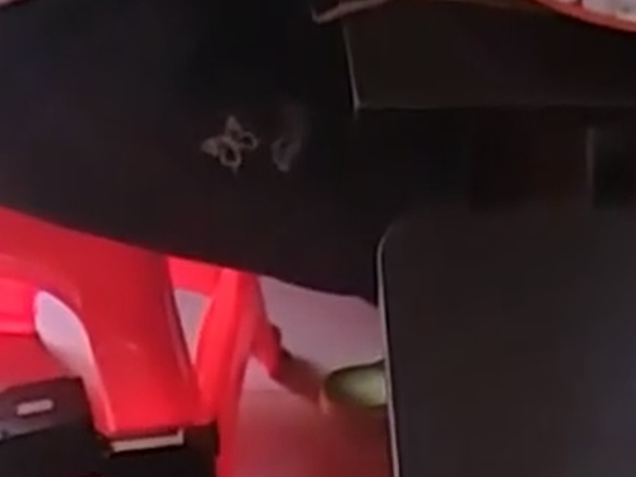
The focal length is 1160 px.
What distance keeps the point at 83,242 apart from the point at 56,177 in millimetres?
62

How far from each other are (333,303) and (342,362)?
8.5cm

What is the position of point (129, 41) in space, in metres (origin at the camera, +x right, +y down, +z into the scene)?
(-0.121, -0.132, 0.850)

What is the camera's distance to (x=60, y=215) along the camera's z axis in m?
0.922

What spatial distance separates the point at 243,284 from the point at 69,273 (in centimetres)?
44.2

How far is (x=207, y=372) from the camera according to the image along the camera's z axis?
1435mm

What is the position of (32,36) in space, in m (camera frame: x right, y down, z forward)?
(-0.179, -0.130, 0.840)

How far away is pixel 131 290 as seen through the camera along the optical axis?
985 millimetres

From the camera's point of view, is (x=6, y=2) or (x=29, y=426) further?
(x=29, y=426)

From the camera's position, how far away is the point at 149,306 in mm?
1016

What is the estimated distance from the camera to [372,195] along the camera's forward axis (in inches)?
34.20

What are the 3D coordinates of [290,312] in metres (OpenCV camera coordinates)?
(-0.030, 0.095, 1.501)

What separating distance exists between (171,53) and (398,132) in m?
0.165

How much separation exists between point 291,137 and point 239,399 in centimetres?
63.6

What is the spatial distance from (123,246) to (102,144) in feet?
0.316

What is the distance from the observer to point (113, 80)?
85.5 cm

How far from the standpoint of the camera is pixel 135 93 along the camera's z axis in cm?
86.4

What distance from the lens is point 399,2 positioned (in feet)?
2.094

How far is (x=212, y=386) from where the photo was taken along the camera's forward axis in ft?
4.739
